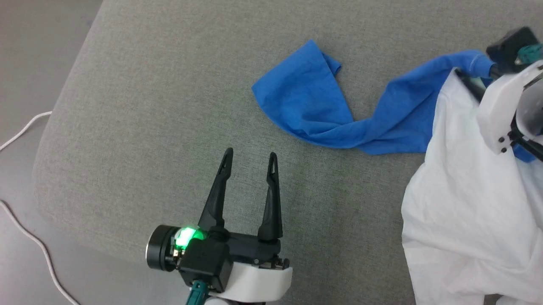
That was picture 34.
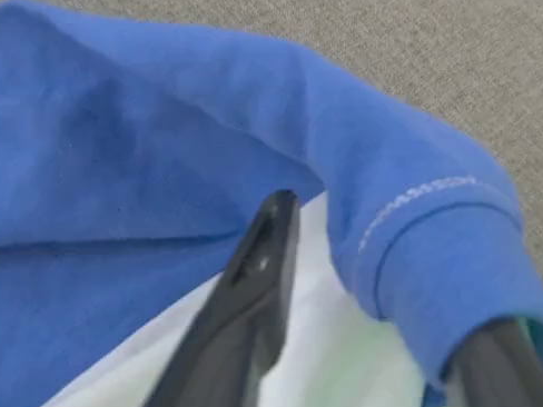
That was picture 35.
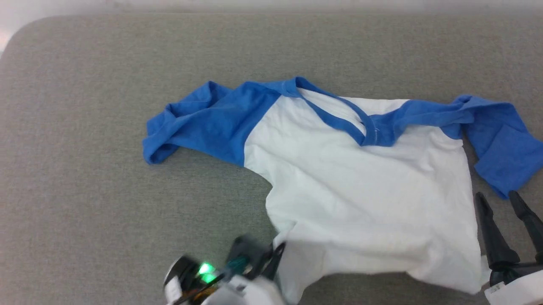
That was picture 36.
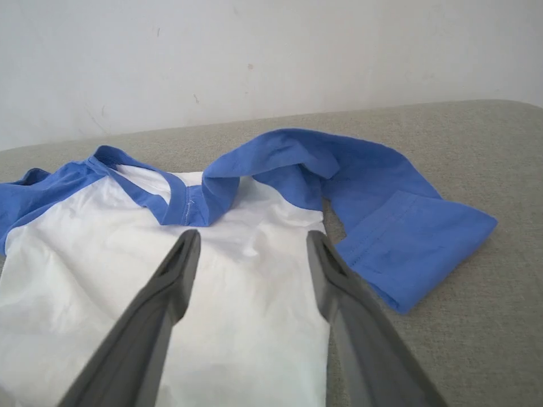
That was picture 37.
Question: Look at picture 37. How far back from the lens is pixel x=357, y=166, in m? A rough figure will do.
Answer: The camera is 0.28 metres from pixel x=357, y=166.

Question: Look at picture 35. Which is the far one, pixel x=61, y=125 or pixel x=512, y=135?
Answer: Pixel x=512, y=135 is more distant.

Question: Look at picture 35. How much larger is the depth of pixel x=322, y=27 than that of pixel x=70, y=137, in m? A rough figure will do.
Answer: Close to 0.05 metres.

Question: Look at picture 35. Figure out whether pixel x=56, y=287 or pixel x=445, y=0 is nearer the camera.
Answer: Pixel x=56, y=287, it seems.

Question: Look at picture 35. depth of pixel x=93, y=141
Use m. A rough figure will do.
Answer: 0.15 metres from the camera.

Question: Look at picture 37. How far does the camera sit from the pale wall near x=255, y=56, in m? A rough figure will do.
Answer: About 0.49 metres.

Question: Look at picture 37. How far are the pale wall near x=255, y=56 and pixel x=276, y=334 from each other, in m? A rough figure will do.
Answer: 0.47 metres or so.

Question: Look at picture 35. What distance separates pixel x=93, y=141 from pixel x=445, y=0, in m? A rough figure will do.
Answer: Around 0.15 metres, point to point.

